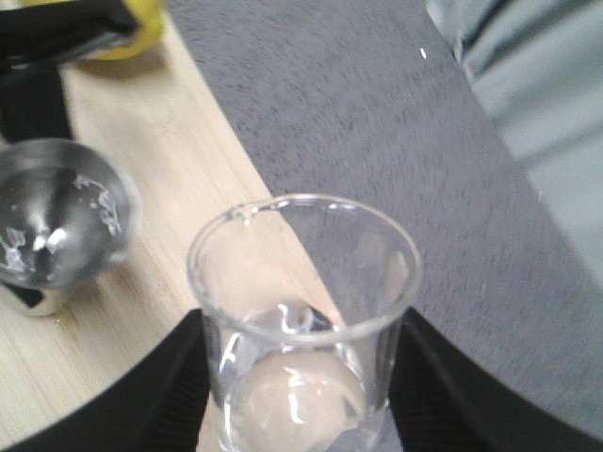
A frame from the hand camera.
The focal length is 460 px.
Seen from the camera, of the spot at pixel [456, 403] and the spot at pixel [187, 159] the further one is the spot at pixel [187, 159].
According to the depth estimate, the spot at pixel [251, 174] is 0.326 m from the camera.
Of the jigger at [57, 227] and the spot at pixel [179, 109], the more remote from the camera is the spot at pixel [179, 109].
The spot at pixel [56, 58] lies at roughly 0.171 m from the camera.
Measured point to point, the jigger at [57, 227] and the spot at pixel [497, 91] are 0.489 m apart.
